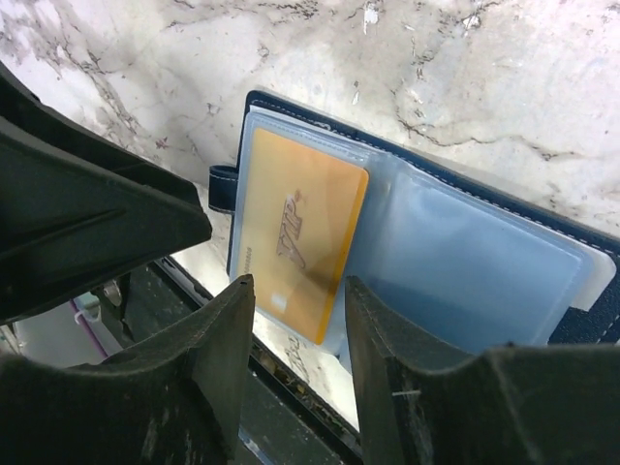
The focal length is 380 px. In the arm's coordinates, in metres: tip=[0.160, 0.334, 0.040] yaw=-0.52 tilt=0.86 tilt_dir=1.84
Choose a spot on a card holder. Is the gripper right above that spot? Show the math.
Card holder: at (560, 265)
Spot straight below the gripper: (318, 275)
Error right in the picture ≈ 0.083 m
Error up in the picture ≈ 0.022 m
Picture right, in the arm's axes = (cos(yaw), sin(yaw)) = (cos(-0.52), sin(-0.52)) = (0.868, -0.497)
Picture up, in the arm's axes = (-sin(yaw), cos(yaw)) = (0.497, 0.868)
Move = error right * picture right + error up * picture up = 0.083 * (0.868, -0.497) + 0.022 * (0.497, 0.868) = (0.083, -0.022) m
Goal = tip + move = (0.160, 0.334) + (0.083, -0.022) = (0.243, 0.312) m
Distance to move = sqrt(0.083^2 + (-0.022)^2) = 0.086 m
Lined up (within 0.02 m)? 0.086 >= 0.02, so no
